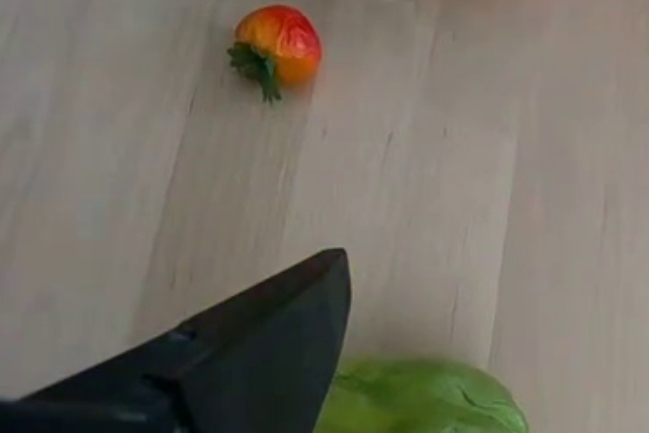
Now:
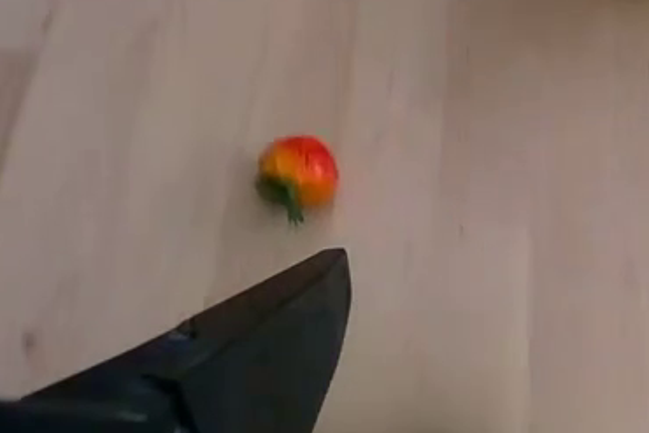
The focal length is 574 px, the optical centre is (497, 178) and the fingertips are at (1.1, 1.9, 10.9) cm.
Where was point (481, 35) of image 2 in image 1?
out of view
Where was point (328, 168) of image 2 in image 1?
[311, 47]
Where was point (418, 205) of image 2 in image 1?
[403, 101]
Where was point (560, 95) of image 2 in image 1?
[564, 6]
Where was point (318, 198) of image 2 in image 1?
[298, 77]
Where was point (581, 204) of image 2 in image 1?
[571, 123]
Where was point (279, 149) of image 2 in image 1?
[260, 19]
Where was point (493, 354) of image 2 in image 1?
[466, 260]
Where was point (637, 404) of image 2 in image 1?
[603, 324]
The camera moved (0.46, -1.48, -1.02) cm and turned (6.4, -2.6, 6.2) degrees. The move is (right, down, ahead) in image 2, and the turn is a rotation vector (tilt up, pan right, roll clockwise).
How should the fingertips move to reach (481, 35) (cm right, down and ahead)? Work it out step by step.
Match in image 1: out of view, so can't triangulate
Depth ≈ 31.0 cm
Right of the camera = (x - centre x) · depth / focal length = (481 - 497) · 31.0 / 574 = -0.9 cm
Down from the camera = (y - centre y) · depth / focal length = (35 - 178) · 31.0 / 574 = -7.7 cm
From the fingertips = (right, down, depth) - fingertips = (-0.9, -7.7, 31.0) - (1.1, 1.9, 10.9) = (-2.0, -9.6, 20.1) cm
Would closing now pinch that exact spot? no
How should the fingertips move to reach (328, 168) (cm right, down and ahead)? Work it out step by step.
Match in image 1: (311, 47)
Lens distortion: small
With the camera's turn undone = (311, 47) rotated by (-6.4, 2.6, -6.2) degrees = (333, 133)
Disparity in y = 133 - 168 = -35 px
Pixels from centre = 133 - 178 = -45 px
Depth = (focal length · move down - pixels from centre · move ahead) / disparity = (574 · (-1.48) - (-45) · (-1.02)) / (-35) = (-849.52 - 45.9) / (-35) = -895.42 / (-35) = 25.6 cm
Right of the camera = (x - centre x) · depth / focal length = (328 - 497) · 25.6 / 574 = -7.5 cm
Down from the camera = (y - centre y) · depth / focal length = (168 - 178) · 25.6 / 574 = -0.4 cm
From the fingertips = (right, down, depth) - fingertips = (-7.5, -0.4, 25.6) - (1.1, 1.9, 10.9) = (-8.6, -2.3, 14.7) cm
Would closing now pinch that exact spot? no
